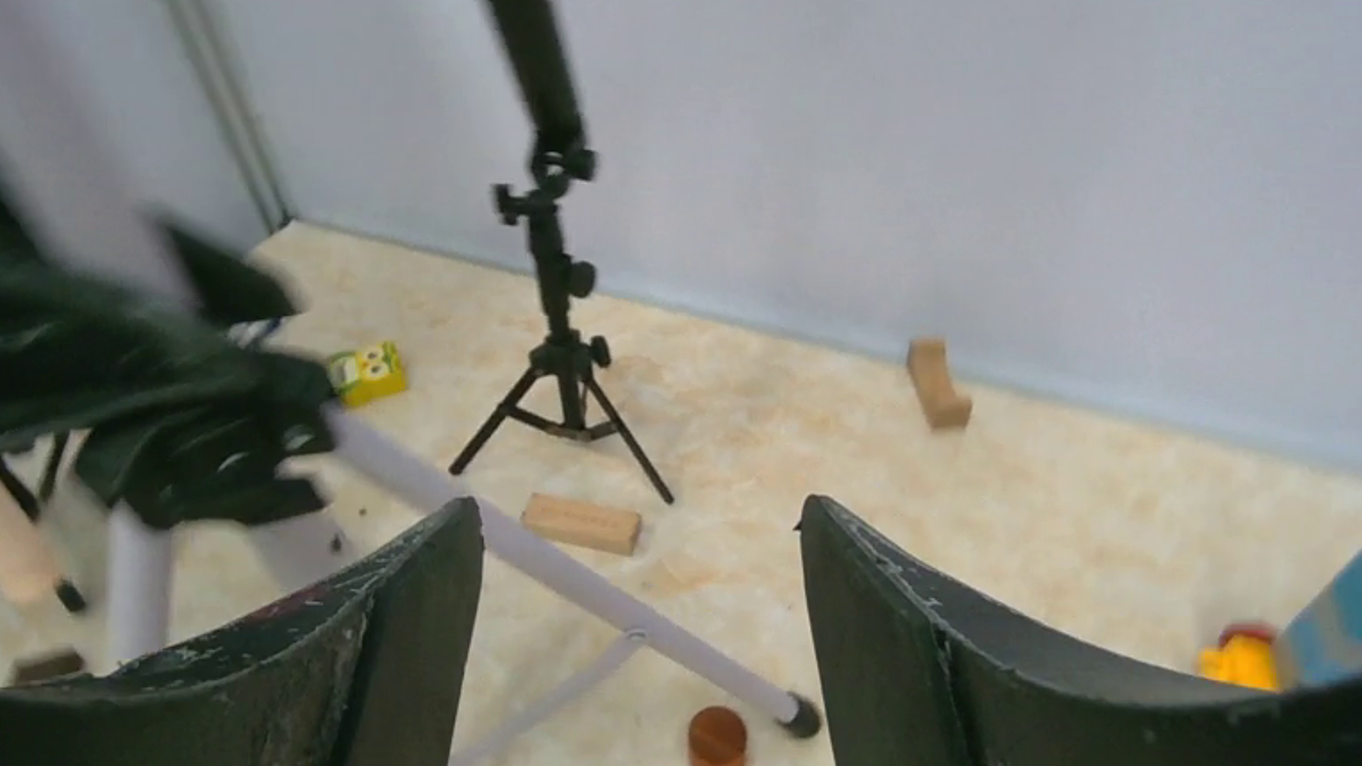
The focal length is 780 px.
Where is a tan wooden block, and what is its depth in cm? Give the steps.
Location: (575, 522)
Edges: (524, 512), (637, 535)
Size in the image = √((637 − 524)² + (535 − 512)²) = 115 px
Actual size ≈ 7.7 cm
Distance = focal length × actual size ÷ size in the image = 780 × 7.7 ÷ 115 = 52.2 cm
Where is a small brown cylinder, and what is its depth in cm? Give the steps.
Location: (716, 727)
Edges: (689, 746), (747, 746)
Size in the image = 747 − 689 = 58 px
Actual size ≈ 2.7 cm
Distance = focal length × actual size ÷ size in the image = 780 × 2.7 ÷ 58 = 36.3 cm
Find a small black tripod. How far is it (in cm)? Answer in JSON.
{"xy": [564, 358], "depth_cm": 49.8}
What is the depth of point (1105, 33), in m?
0.452
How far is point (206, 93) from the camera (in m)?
0.754
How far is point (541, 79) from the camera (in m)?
0.398
